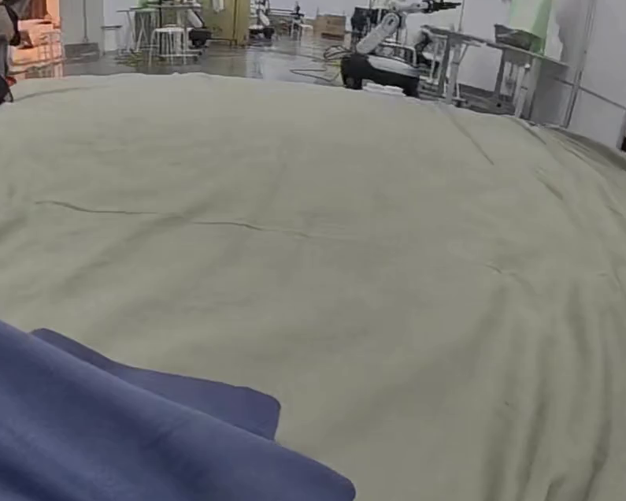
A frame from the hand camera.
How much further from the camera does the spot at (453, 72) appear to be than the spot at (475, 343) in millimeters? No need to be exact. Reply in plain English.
Around 3599 millimeters, I think.
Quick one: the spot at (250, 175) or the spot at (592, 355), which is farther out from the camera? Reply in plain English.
Probably the spot at (250, 175).
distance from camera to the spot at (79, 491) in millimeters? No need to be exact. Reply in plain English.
105 millimeters from the camera.
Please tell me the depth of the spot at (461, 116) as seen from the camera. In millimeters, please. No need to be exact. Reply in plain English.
Close to 867 millimeters.
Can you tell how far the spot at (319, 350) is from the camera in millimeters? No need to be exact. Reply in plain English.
The depth is 205 millimeters.
